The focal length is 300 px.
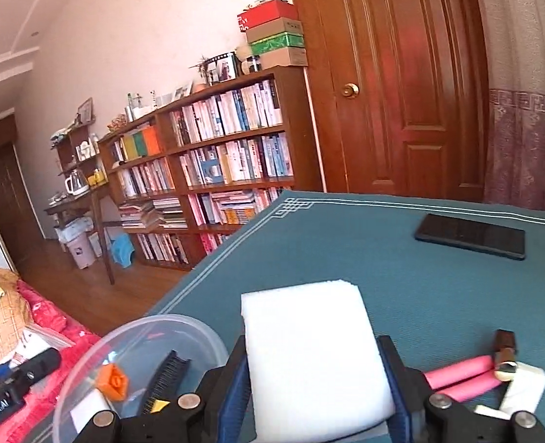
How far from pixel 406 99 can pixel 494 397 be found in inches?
48.64

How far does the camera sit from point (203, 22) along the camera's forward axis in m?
1.407

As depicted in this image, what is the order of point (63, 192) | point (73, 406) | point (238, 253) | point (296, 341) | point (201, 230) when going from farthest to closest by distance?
point (63, 192)
point (201, 230)
point (238, 253)
point (73, 406)
point (296, 341)

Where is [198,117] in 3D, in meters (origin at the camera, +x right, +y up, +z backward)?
(-0.403, 0.564, -1.524)

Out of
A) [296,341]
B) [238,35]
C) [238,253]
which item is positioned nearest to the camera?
[296,341]

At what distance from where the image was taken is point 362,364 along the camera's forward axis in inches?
3.42

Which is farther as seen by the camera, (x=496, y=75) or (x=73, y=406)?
(x=496, y=75)

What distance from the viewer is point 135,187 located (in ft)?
6.681

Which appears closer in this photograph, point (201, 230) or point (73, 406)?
point (73, 406)

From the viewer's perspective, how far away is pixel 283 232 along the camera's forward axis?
0.519m

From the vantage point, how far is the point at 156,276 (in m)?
2.049

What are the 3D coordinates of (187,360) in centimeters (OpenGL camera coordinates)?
(-9.3, -14.1, -28.3)

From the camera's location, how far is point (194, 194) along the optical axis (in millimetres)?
1705

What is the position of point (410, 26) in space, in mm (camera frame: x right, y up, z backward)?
(526, 846, -972)

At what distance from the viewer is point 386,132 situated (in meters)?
1.227

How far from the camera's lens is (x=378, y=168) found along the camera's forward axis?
131.5 centimetres

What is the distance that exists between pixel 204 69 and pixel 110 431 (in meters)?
1.658

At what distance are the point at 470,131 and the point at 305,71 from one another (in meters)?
0.781

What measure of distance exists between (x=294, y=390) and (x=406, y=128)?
1.313 metres

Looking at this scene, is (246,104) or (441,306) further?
(246,104)

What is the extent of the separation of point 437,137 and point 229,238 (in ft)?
3.419

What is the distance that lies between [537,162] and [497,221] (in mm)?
355

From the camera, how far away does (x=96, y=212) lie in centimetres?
202.5
